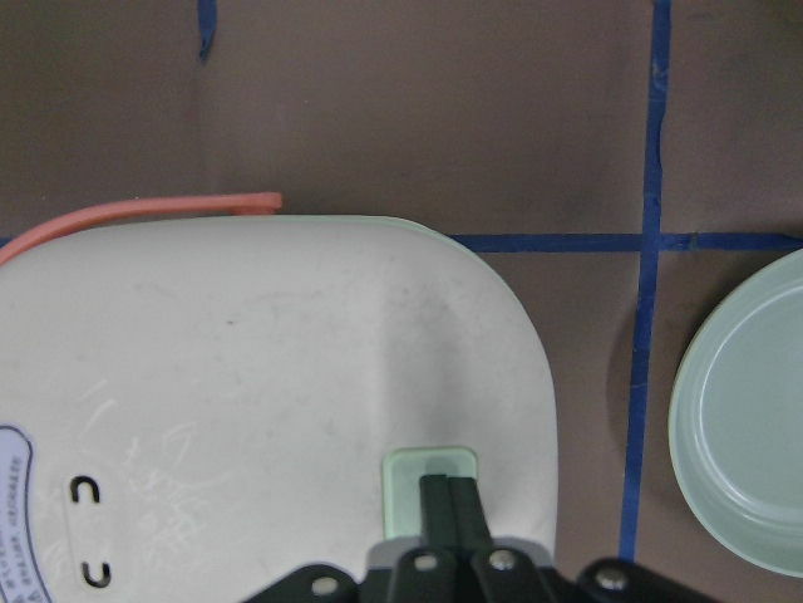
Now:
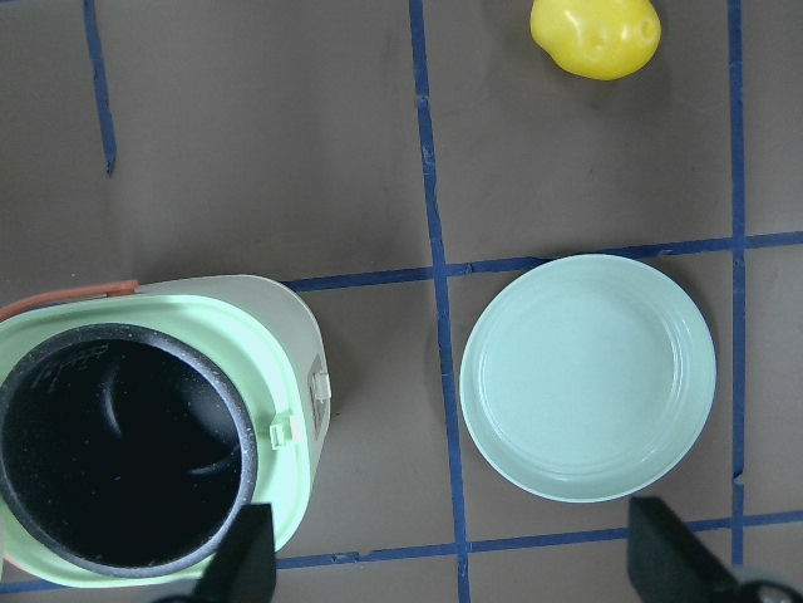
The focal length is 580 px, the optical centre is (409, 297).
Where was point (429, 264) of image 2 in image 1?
[637, 230]
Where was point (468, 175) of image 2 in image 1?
[711, 108]
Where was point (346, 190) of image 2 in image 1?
[537, 113]
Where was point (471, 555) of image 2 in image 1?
out of view
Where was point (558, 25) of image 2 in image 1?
out of view
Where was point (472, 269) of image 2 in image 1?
[696, 243]
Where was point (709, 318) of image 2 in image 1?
out of view
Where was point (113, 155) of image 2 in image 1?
[212, 30]
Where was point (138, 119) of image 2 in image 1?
out of view
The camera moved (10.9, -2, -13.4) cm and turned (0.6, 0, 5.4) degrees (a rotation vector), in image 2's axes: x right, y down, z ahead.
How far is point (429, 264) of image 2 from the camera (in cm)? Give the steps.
In image 1: (637, 230)
Lens distortion: small
With the camera's turn undone = (637, 230) rotated by (-0.6, 0, -5.4) degrees = (630, 215)
Disparity in x = 630 - 429 = 201 px
Pixels from centre = 630 - 409 = 221 px
Depth = (focal length * move right - pixels from centre * move ahead) / disparity = (580 * 10.9 - 221 * (-13.4)) / 201 = (6322 - (-2961.4)) / 201 = 9283.4 / 201 = 46.2 cm
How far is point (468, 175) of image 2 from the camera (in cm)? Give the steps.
In image 1: (711, 108)
Lens distortion: small
With the camera's turn undone = (711, 108) rotated by (-0.6, 0, -5.4) degrees = (691, 87)
Disparity in x = 691 - 468 = 223 px
Pixels from centre = 691 - 409 = 282 px
Depth = (focal length * move right - pixels from centre * move ahead) / disparity = (580 * 10.9 - 282 * (-13.4)) / 223 = (6322 - (-3778.8)) / 223 = 10100.8 / 223 = 45.3 cm
